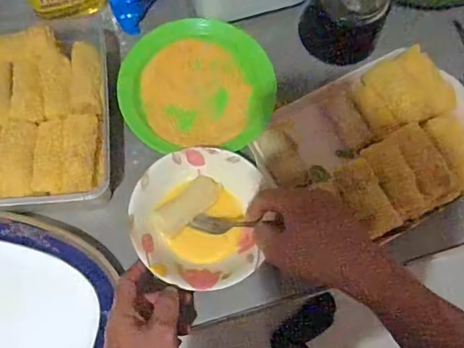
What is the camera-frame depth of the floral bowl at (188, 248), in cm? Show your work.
Edge pixels: (195, 147), (195, 292)
Actual span parallel to the image plane ≈ 17.4 cm
Span in the image = 292 − 147 = 145 px
Focal length ≈ 440 px
Distance from the camera = focal length × actual span ÷ span in the image = 440 × 17.4 ÷ 145 = 52.8 cm
